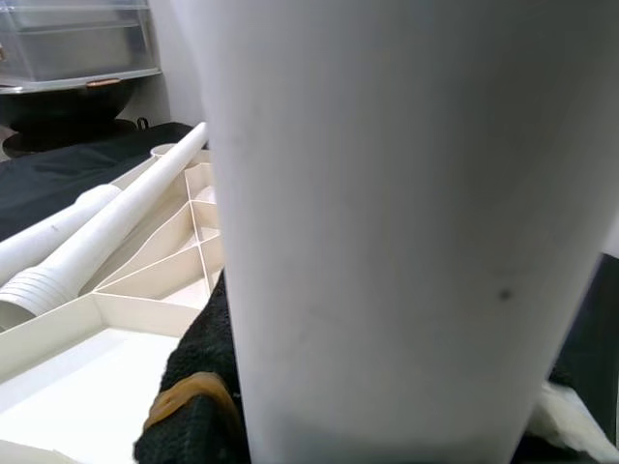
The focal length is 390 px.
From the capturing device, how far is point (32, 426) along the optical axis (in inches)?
7.54

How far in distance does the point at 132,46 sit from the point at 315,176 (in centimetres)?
93.6

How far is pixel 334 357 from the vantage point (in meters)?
0.059

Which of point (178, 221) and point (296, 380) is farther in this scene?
point (178, 221)

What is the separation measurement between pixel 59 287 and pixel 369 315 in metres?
0.276

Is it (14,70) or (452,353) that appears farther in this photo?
(14,70)

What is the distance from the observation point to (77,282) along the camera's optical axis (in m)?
0.275

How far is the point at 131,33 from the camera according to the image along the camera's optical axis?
80.9 cm

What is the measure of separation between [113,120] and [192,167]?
0.533 m

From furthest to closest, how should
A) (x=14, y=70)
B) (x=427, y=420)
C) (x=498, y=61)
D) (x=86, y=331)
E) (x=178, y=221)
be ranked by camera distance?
(x=14, y=70), (x=178, y=221), (x=86, y=331), (x=427, y=420), (x=498, y=61)

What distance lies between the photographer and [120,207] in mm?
342

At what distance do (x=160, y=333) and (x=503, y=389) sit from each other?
0.774 feet

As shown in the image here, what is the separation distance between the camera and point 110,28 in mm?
778

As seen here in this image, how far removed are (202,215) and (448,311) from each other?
338 millimetres

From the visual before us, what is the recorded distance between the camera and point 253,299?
0.062 metres

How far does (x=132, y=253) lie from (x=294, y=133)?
1.054 ft

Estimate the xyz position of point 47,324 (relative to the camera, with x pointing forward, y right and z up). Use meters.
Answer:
(0.239, -0.162, -0.058)

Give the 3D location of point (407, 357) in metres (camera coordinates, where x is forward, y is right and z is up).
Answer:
(0.057, 0.014, -0.019)

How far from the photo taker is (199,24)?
0.050 meters

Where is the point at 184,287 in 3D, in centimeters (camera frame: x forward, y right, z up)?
(29.7, -9.6, -4.4)

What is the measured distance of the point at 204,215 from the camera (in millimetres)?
367

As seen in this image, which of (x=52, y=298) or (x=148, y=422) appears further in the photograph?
(x=52, y=298)

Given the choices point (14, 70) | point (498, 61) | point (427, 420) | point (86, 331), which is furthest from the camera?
point (14, 70)
